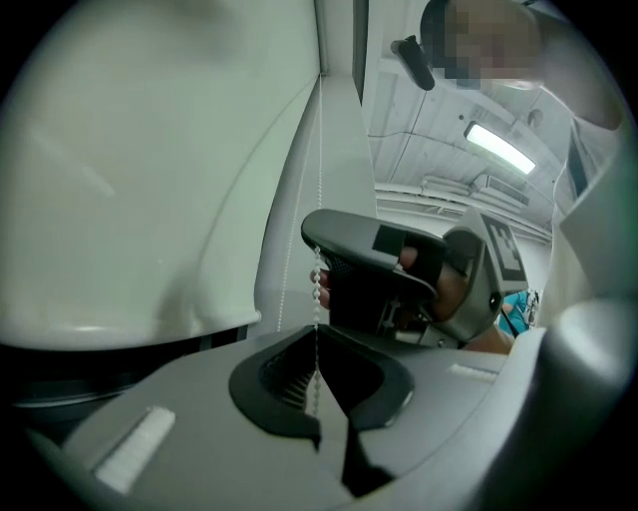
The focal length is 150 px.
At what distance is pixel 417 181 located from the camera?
6.064ft

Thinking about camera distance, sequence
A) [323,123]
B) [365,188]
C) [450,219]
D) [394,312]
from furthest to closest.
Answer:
[450,219] > [323,123] > [365,188] > [394,312]

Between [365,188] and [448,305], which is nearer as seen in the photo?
[448,305]

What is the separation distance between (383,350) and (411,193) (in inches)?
83.65

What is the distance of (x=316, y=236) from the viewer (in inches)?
4.49

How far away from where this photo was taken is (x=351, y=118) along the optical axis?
0.411 m

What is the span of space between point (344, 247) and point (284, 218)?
0.235m

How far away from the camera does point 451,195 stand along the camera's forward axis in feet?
5.188

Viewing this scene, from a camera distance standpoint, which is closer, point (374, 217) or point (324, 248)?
point (324, 248)

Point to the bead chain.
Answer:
(317, 290)

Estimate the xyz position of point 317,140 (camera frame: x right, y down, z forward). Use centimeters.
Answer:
(0.2, -33.8, 38.4)

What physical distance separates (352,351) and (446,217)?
9.586ft

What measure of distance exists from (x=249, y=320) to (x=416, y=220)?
100.46 inches

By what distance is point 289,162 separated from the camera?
0.362m

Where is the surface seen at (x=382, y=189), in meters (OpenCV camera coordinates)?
(0.786, -0.782, 1.646)

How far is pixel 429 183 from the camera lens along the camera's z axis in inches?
63.22

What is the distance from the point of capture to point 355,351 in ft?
0.214

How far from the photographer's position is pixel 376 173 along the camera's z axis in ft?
6.217
